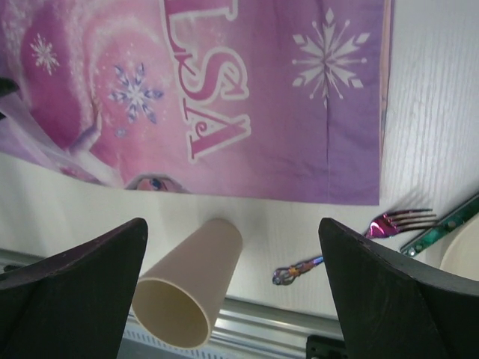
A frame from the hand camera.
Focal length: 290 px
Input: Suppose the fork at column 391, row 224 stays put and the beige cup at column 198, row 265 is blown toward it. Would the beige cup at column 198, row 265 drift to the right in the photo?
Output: Yes.
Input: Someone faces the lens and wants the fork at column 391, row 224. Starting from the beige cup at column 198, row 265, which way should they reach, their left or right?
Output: Left.
